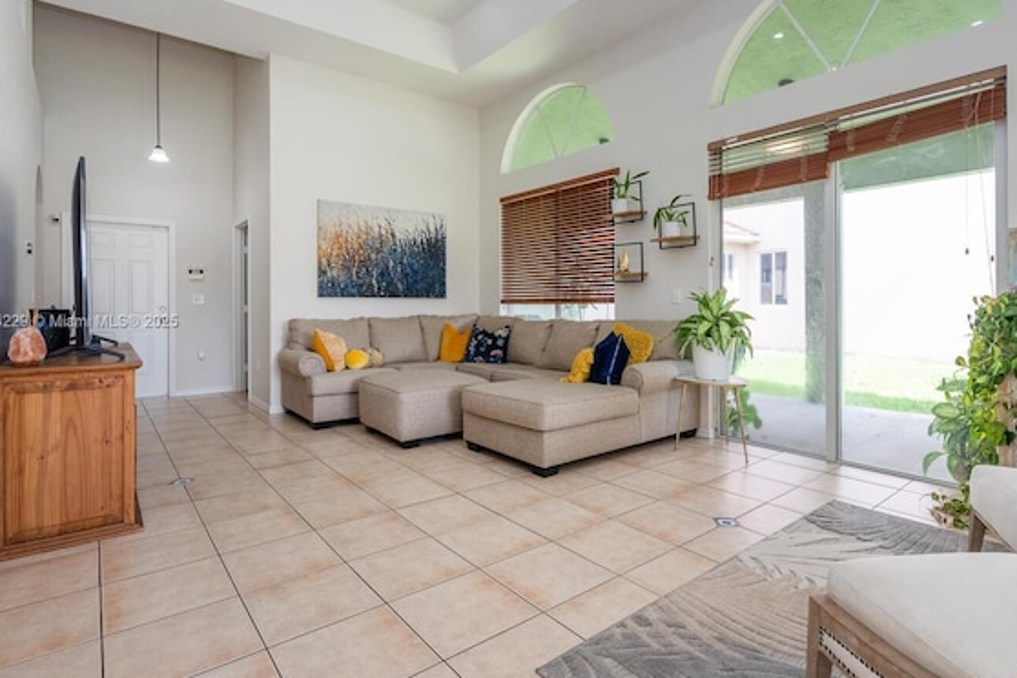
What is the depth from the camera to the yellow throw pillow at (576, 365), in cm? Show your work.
Opposite edges: (592, 347), (572, 383)
Actual span across the line of sight ≈ 31.5 cm
Span in the image = sqrt((592 - 572)^2 + (383 - 347)^2) = 41 px
Focal length ≈ 550 px
Distance from the camera = focal length * actual span / span in the image = 550 * 31.5 / 41 = 422.6 cm
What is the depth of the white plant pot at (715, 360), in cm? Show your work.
Opposite edges: (692, 362), (733, 362)
Actual span across the line of sight ≈ 29.4 cm
Span in the image = 733 - 692 = 41 px
Distance from the camera = focal length * actual span / span in the image = 550 * 29.4 / 41 = 394.4 cm
